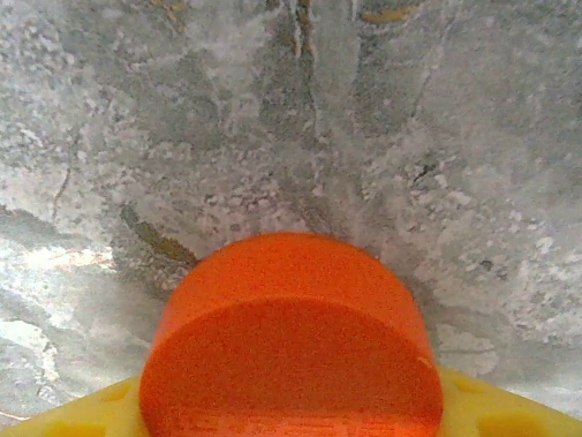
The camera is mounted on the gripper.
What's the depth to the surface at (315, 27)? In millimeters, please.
Roughly 63 mm.
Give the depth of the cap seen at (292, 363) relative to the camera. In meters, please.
0.069 m, roughly.
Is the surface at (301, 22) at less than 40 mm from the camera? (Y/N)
N
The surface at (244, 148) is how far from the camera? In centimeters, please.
The camera is 7.2 cm from the surface at (244, 148).
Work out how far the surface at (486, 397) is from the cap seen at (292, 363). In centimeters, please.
3.5 cm or so.
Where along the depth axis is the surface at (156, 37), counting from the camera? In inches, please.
Roughly 2.5 in from the viewpoint.
